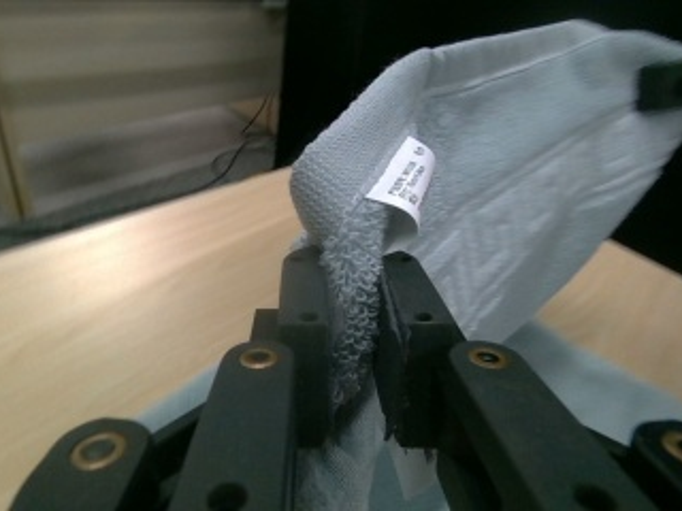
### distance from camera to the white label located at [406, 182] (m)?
0.132 m.

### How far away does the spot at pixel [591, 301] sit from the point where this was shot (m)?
0.459 m.

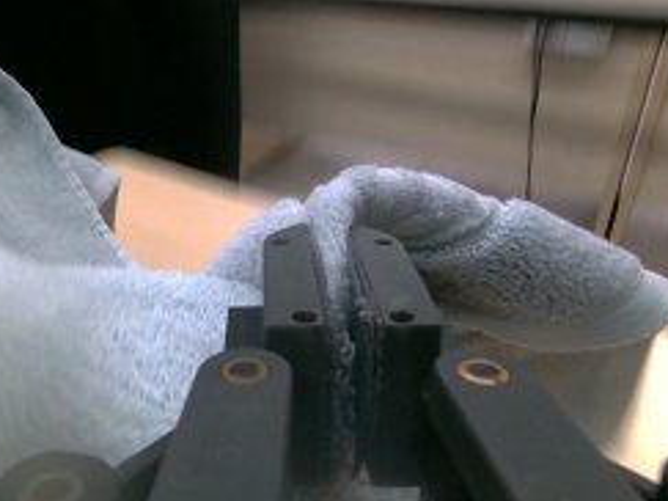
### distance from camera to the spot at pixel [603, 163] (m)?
1.408 m.

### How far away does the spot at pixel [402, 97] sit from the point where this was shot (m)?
1.530 m.

